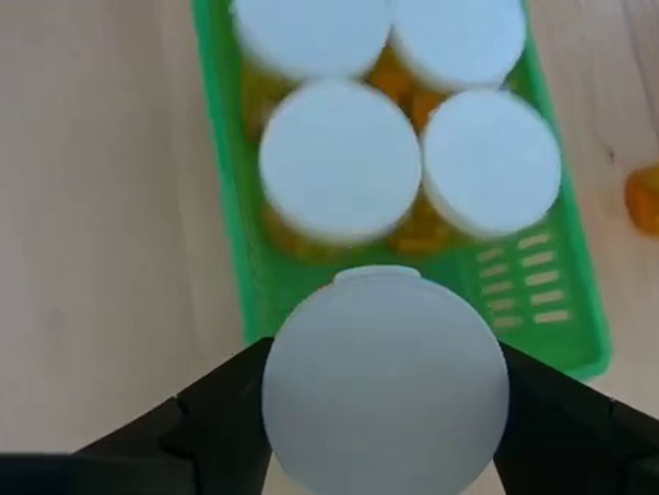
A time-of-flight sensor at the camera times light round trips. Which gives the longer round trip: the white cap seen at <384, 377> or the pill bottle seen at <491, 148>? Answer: the pill bottle
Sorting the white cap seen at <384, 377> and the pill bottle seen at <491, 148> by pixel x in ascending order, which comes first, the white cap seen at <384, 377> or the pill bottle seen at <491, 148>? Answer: the white cap
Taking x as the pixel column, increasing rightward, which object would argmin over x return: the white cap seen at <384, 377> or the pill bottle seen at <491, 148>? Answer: the white cap
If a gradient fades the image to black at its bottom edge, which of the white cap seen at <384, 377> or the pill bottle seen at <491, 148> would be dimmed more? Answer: the white cap
